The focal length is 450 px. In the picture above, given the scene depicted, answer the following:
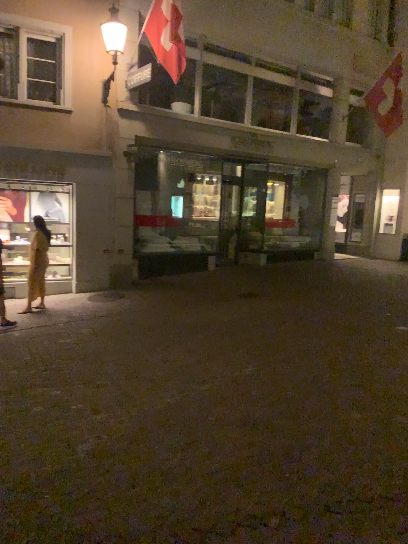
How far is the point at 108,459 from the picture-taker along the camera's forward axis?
2.97 meters

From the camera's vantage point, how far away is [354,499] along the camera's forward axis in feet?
8.03

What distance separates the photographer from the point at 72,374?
4.61 m

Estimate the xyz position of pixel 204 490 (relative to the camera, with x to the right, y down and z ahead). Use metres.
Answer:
(0.00, 1.29, 2.59)

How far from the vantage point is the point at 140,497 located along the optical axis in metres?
2.56

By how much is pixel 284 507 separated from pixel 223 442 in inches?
30.7

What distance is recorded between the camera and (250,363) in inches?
187

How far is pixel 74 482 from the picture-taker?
108 inches

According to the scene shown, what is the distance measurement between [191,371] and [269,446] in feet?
5.34

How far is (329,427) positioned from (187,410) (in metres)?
1.11

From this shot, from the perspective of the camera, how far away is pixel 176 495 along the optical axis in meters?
2.56

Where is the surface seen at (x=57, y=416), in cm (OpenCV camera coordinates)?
(-117, 121, 365)

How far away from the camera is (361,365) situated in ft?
14.8

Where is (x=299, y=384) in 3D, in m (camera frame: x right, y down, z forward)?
(0.87, 1.07, 4.11)

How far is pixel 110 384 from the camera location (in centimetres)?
428
